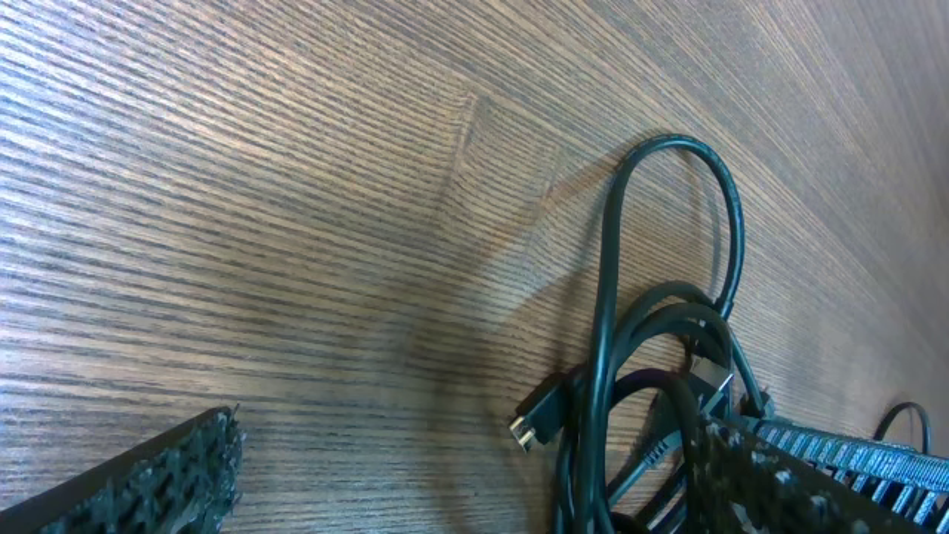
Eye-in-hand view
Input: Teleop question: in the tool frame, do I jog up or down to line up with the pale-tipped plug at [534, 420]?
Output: Down.
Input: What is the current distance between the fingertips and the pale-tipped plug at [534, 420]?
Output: 70 mm.
